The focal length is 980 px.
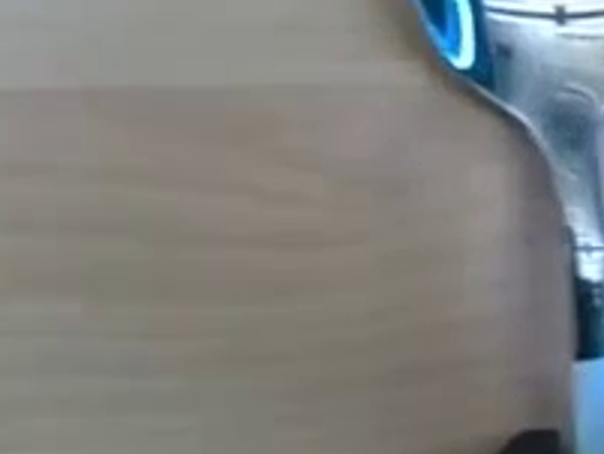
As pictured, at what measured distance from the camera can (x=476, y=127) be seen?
0.282ft

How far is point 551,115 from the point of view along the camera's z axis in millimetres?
83

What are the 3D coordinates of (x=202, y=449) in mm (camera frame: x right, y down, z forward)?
(-9, 20, 91)

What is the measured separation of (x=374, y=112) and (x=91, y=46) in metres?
0.02

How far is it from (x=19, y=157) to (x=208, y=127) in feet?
0.05

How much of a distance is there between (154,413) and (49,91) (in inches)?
1.12

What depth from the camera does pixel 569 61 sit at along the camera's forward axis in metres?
0.08

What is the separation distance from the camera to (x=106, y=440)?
0.09 meters

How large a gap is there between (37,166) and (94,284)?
11 millimetres

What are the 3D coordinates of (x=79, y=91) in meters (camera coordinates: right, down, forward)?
(-0.017, -0.011, 0.086)

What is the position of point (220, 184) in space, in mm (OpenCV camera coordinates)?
(-6, -3, 87)

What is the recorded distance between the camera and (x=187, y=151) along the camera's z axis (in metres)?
0.09

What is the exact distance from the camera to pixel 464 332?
9.0 centimetres

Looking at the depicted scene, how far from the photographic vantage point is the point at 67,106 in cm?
8.6

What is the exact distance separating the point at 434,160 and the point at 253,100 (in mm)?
16

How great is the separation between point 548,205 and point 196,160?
31mm

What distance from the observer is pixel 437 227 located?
0.09 meters

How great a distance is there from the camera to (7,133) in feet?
0.28
